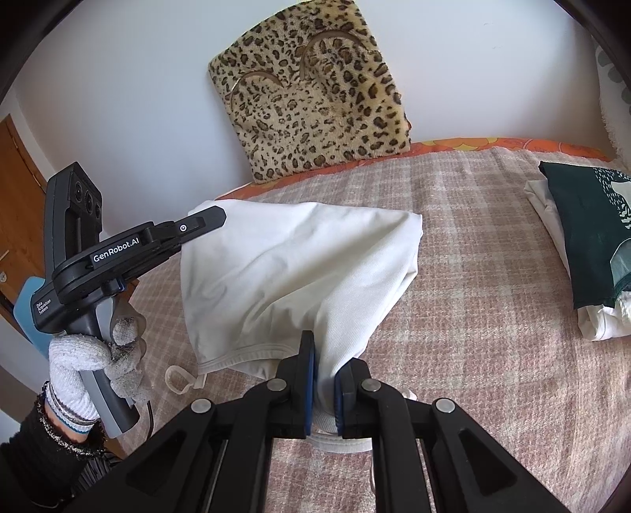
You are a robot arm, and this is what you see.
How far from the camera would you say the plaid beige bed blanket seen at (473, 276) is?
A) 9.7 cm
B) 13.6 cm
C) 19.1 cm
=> C
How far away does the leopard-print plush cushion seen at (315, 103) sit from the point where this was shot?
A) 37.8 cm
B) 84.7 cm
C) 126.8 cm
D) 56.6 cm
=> A
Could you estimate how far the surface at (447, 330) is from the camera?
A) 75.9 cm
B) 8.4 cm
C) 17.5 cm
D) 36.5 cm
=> C
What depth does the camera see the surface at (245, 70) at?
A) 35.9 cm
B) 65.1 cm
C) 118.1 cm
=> A
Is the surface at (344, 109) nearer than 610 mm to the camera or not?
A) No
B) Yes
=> B
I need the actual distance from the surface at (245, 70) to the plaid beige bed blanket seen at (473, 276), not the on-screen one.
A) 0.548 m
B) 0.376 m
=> A
